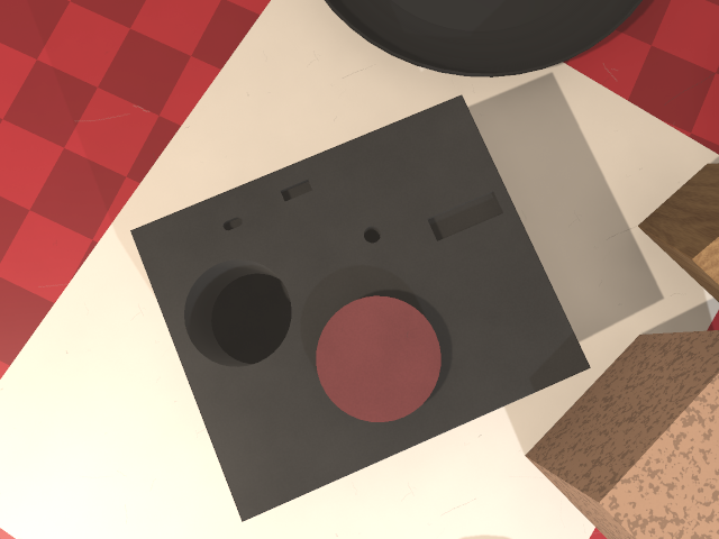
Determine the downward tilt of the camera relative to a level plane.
82 deg
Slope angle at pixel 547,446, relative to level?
90 deg
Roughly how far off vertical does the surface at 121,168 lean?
90 deg
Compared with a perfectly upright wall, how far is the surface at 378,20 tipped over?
74 deg
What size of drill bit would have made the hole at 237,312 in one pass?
0.04 m
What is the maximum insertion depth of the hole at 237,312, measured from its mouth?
0.05 m
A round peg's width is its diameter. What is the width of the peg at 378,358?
0.05 m
